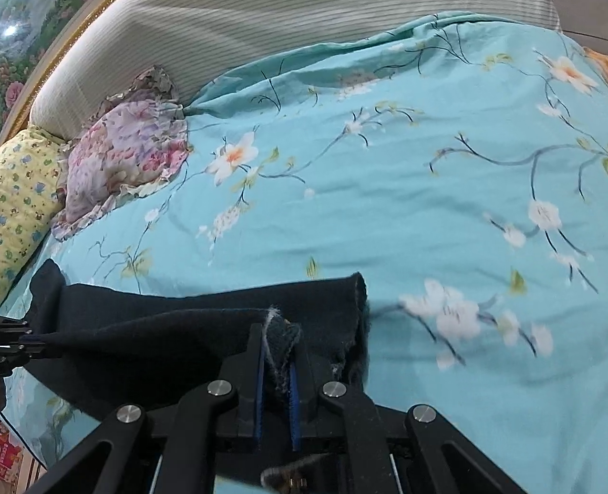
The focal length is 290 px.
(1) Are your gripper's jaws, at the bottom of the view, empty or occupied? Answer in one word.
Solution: Occupied
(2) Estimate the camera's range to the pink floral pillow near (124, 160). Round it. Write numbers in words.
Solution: fifty centimetres
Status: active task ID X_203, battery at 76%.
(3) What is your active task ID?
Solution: X_203
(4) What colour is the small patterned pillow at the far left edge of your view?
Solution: It is yellow with a small multicoloured pattern.
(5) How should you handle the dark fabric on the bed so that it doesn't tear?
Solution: Grip gently and lift slowly.
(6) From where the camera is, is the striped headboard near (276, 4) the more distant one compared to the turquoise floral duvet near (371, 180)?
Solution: yes
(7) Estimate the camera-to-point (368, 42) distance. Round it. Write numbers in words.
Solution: forty-two centimetres
